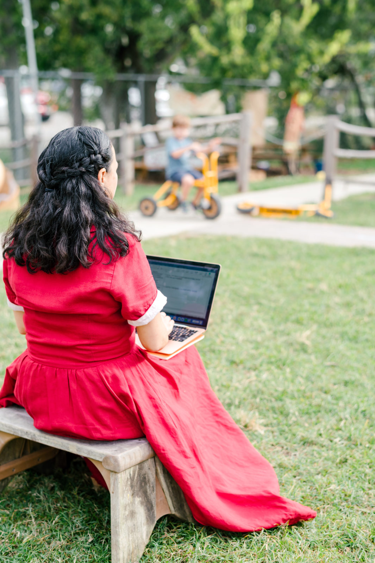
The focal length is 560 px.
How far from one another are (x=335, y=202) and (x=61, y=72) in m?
10.5

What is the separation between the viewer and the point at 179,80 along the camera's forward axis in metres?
14.8

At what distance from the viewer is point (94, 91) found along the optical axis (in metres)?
15.9

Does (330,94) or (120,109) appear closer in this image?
(120,109)

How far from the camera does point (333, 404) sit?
3.17 meters

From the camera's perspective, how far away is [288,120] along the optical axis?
49.1ft

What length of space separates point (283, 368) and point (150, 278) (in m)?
1.98

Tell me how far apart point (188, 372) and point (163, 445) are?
41 centimetres

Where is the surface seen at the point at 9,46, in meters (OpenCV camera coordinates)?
(-4.38, -5.79, 13.86)

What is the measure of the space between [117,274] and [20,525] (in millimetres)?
1183

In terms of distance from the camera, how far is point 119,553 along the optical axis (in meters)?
1.88

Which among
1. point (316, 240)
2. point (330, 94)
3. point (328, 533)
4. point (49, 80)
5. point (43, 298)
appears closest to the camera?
point (43, 298)

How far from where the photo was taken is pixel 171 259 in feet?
7.95

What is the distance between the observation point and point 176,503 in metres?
2.09

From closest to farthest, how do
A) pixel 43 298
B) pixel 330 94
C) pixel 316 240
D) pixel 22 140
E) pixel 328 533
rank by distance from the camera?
pixel 43 298, pixel 328 533, pixel 316 240, pixel 22 140, pixel 330 94

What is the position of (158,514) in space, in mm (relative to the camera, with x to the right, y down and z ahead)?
(-106, 846, 2039)

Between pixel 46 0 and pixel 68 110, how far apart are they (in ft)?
13.0

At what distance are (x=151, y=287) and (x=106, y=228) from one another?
239mm

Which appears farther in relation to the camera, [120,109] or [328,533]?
[120,109]

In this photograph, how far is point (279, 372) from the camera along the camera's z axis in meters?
3.52

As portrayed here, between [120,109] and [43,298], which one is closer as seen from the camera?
[43,298]

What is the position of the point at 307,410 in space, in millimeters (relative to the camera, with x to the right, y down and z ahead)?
(663, 712, 3100)

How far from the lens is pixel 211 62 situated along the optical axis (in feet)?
47.6
